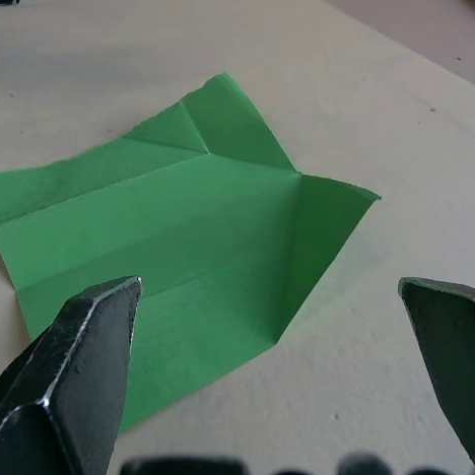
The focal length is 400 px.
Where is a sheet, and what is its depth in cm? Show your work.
Pixel: (166, 255)
Edge pixels: (23, 315), (337, 181)
Size in pixels = sqrt((337 - 23)^2 + (315 - 181)^2) = 341 px
Physical size ≈ 14.3 cm
Depth = focal length * physical size / size in pixels = 400 * 14.3 / 341 = 16.8 cm
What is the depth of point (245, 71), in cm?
23.5
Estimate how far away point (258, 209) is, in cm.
18.3
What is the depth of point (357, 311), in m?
0.147
